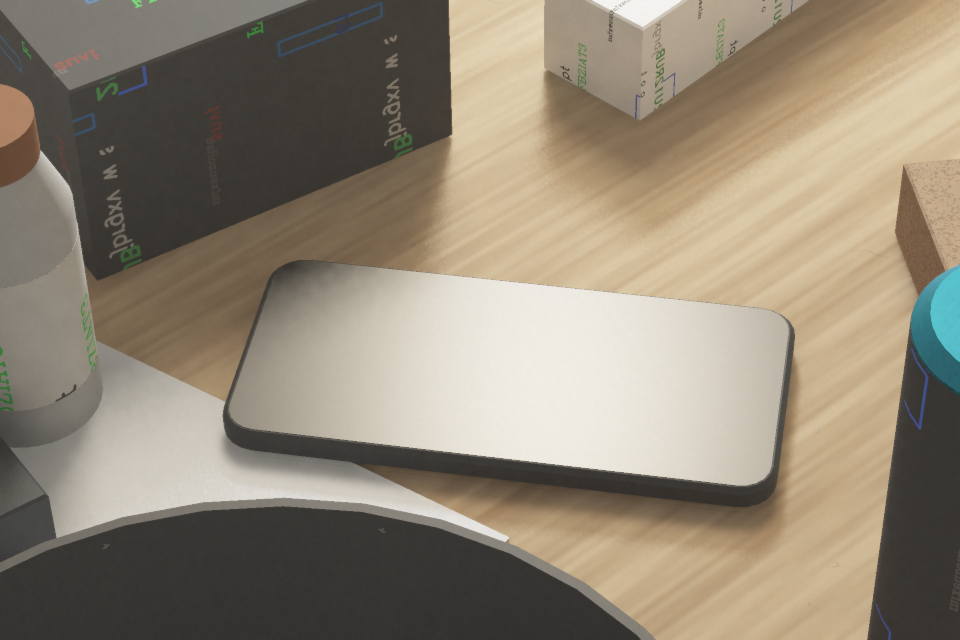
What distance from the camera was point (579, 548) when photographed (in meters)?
0.712

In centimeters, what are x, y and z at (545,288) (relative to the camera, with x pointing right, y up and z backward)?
(2.0, 0.9, -77.7)

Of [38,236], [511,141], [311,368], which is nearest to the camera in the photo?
[38,236]

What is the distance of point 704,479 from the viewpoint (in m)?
0.718

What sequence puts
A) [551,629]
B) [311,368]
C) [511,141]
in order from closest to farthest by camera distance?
[551,629], [311,368], [511,141]

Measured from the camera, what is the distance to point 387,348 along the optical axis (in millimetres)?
758

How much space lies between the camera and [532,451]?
72.7 centimetres

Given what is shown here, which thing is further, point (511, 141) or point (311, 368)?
point (511, 141)

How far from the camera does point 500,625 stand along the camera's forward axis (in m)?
0.654

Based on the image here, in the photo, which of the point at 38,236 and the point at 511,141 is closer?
the point at 38,236

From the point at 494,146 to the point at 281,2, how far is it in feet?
0.327

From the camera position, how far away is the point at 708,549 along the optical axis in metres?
0.711

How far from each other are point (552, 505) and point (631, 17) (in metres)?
0.183

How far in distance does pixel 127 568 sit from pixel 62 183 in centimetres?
11.4

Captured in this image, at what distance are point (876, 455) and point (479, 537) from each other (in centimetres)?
14.1

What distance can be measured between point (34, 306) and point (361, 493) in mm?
105

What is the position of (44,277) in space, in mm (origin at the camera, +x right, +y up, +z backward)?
(-119, 12, -705)

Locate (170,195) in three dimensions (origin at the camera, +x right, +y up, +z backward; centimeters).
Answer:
(-9.5, 3.8, -79.0)

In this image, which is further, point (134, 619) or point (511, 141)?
point (511, 141)

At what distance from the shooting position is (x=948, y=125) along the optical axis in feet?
2.774

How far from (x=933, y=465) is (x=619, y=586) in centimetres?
13.6

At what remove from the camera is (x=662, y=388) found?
0.745 m

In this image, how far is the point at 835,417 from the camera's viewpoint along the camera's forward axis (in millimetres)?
748
